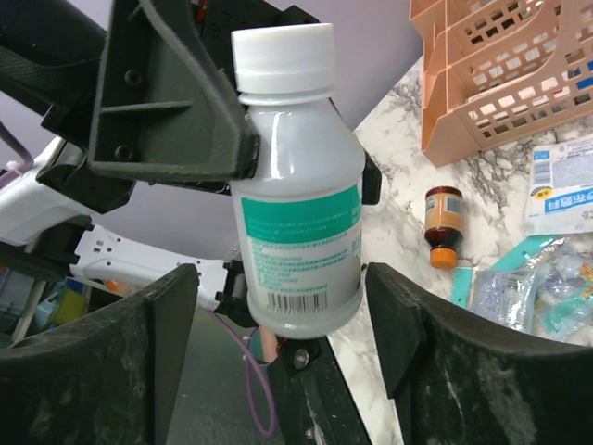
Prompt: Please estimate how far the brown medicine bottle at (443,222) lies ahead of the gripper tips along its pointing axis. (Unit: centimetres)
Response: About 19.1 centimetres.

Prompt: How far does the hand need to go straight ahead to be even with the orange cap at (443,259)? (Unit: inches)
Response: About 6.0 inches.

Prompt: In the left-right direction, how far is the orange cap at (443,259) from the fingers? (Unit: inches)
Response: Right 6.9 inches.

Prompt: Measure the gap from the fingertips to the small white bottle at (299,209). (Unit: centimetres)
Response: About 5.3 centimetres.

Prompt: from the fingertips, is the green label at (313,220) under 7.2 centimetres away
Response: Yes.

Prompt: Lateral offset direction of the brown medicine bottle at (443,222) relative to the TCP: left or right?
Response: Right.

